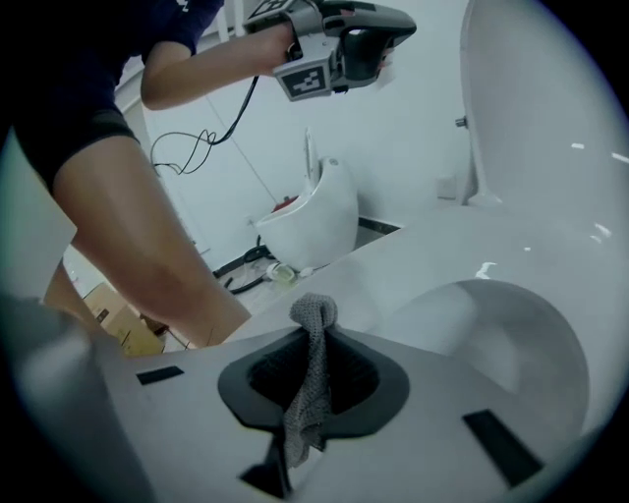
**Question:** What's the distance to point (331, 175) from the camera position? I need it in inches.
**Answer:** 29.3

**Question:** How far off is point (419, 284) from whoever took this picture? I need it in inches.
**Answer:** 5.3

**Question:** Is point (258, 199) less than 100 inches away from where the picture was taken? (Y/N)
**Answer:** Y

**Question:** In three-dimensional space, how far apart are point (340, 147) and the grey knitted cloth at (313, 384)? I need it in inches.
**Answer:** 52.1

**Question:** Distance of the grey knitted cloth at (313, 384) from camera < 5 inches? (Y/N)
**Answer:** Y

**Question:** Let me know how far beyond point (437, 199) point (340, 147) sits along the viewing direction. I need it in inches.
**Answer:** 18.0

